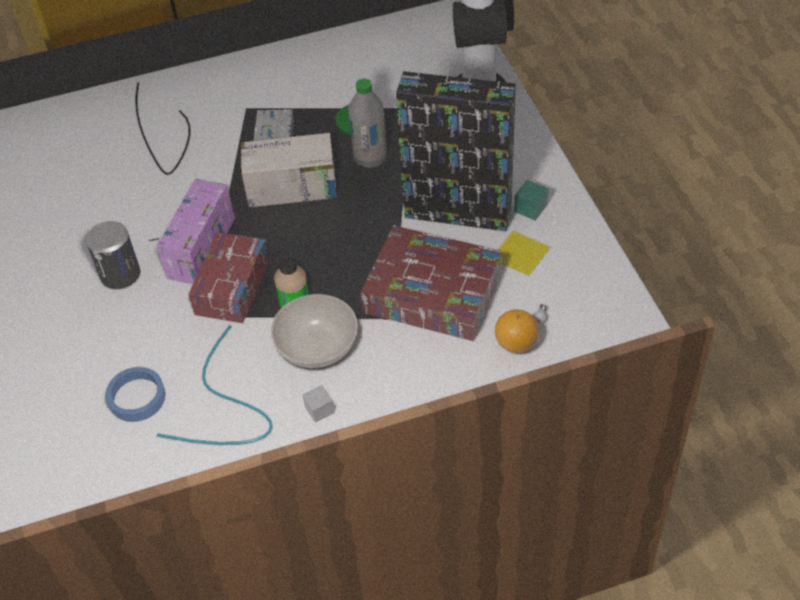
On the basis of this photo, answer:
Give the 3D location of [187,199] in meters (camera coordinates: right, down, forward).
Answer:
(-0.383, -0.181, 2.123)

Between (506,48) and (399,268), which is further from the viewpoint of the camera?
(506,48)

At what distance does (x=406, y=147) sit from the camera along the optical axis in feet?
6.718

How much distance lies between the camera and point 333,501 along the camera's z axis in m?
1.876

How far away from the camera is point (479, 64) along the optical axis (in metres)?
2.278

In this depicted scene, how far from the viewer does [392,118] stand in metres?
2.365

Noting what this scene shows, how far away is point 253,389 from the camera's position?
77.40 inches

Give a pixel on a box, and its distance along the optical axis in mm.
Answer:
(229,277), 2042 mm

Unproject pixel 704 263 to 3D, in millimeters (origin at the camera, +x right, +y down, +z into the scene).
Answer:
(792, -95, 3063)

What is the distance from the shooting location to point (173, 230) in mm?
2077

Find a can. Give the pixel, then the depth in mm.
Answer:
(113, 255), 2044 mm

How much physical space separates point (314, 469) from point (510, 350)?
0.396 meters

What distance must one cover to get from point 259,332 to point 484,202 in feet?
1.517

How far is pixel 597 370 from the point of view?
1837 millimetres

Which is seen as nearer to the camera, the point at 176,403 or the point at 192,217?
the point at 176,403

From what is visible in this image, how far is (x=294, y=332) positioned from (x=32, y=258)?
1.761ft

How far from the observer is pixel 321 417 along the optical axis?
1.916 m

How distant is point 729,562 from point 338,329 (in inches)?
42.95
